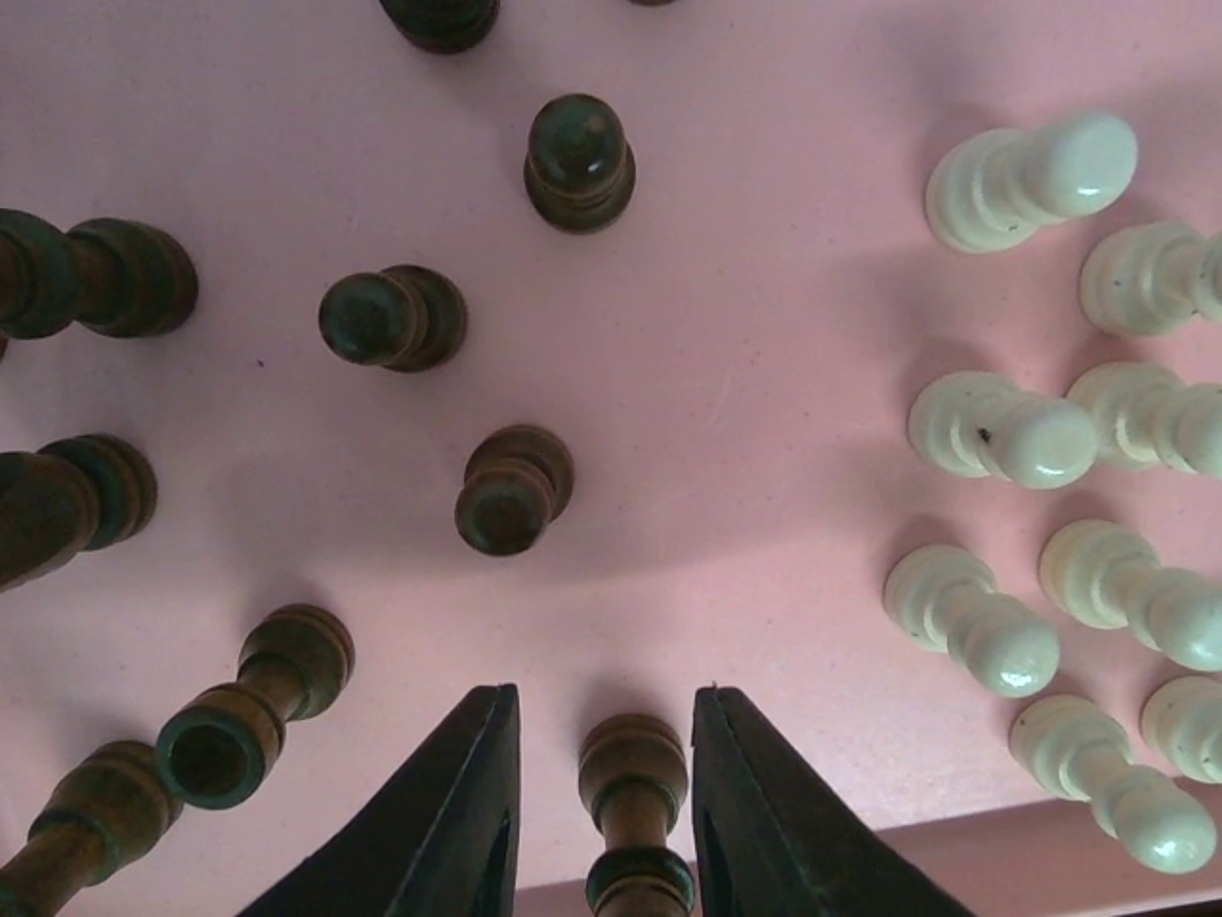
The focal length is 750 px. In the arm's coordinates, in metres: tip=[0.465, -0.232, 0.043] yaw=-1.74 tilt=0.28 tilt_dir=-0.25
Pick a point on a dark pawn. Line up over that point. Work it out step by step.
Dark pawn: at (121, 277)
Going straight down, the gripper lands at: (605, 651)
Error right in the picture: about -0.063 m
Error up in the picture: about 0.058 m
Picture right, in the arm's axes = (cos(yaw), sin(yaw)) = (cos(-1.74), sin(-1.74)) = (-0.168, -0.986)
Picture up, in the arm's axes = (-sin(yaw), cos(yaw)) = (0.986, -0.168)
Move = error right * picture right + error up * picture up = -0.063 * (-0.168, -0.986) + 0.058 * (0.986, -0.168) = (0.068, 0.052) m
Goal = tip + move = (0.465, -0.232) + (0.068, 0.052) = (0.533, -0.180) m
Length of the move = sqrt(0.068^2 + 0.052^2) = 0.086 m
Lined up before moving (within 0.02 m)? 0.086 >= 0.02, so no
